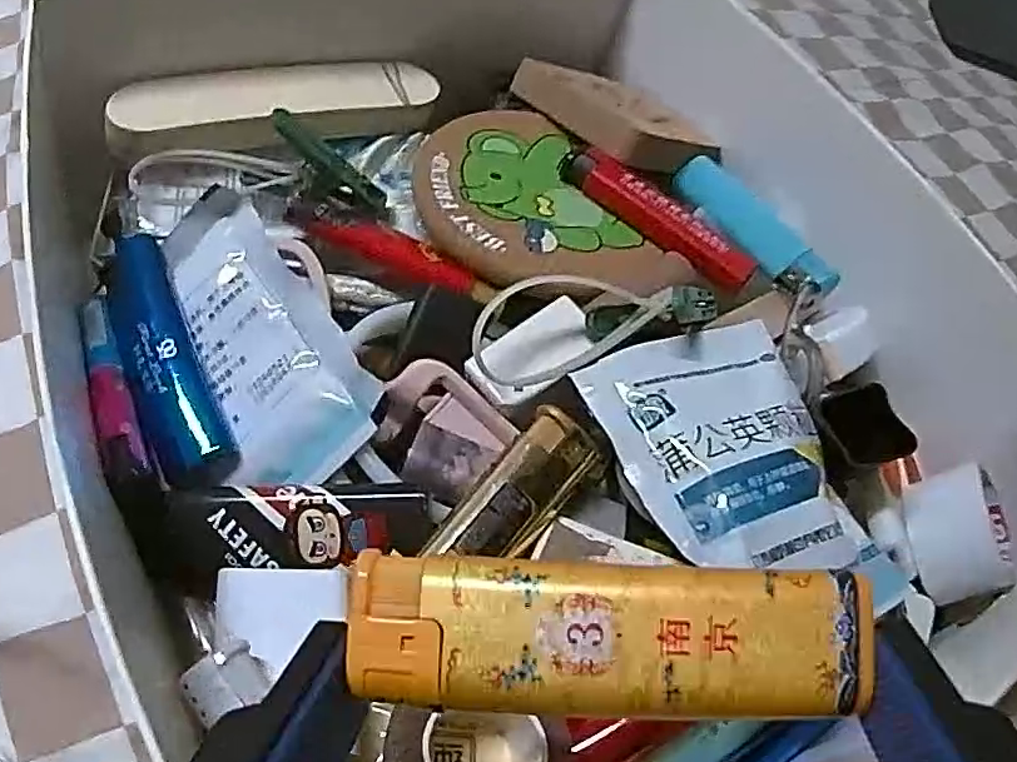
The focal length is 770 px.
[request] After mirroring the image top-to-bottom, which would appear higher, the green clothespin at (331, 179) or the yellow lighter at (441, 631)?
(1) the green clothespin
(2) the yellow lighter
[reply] (2) the yellow lighter
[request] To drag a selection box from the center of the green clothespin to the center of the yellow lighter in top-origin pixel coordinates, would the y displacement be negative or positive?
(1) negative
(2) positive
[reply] (2) positive
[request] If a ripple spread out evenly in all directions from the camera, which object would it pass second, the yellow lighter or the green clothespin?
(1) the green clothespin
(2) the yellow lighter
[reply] (1) the green clothespin
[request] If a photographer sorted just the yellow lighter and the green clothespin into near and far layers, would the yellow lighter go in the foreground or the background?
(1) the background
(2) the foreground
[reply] (2) the foreground
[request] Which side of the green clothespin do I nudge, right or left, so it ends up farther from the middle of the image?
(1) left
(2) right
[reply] (2) right
